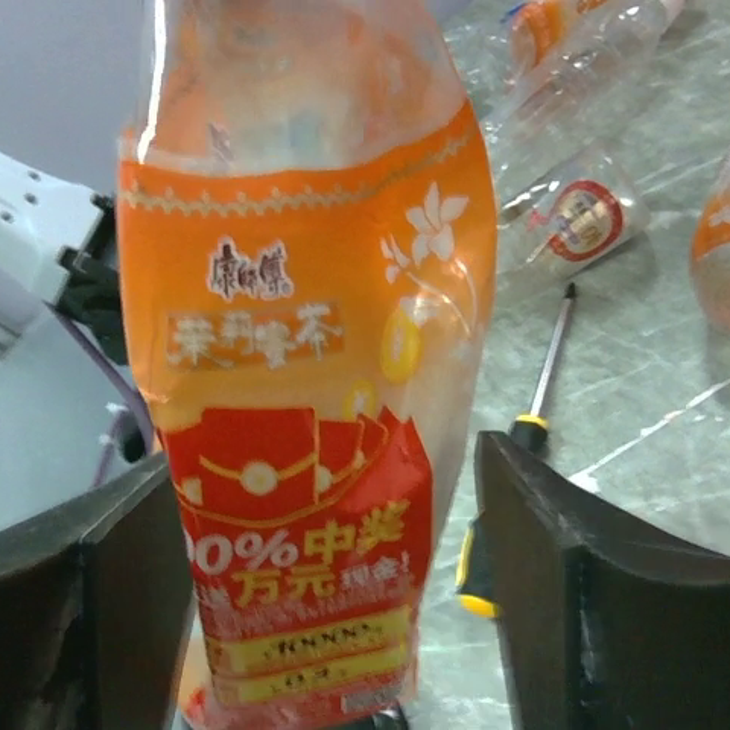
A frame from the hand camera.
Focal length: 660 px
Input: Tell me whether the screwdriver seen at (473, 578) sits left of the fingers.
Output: nope
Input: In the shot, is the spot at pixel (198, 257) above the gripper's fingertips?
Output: Yep.
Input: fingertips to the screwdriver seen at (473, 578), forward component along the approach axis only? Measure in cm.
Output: 3.6cm along the approach axis.
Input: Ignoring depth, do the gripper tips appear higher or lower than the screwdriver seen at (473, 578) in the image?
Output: The gripper tips are higher in the image.
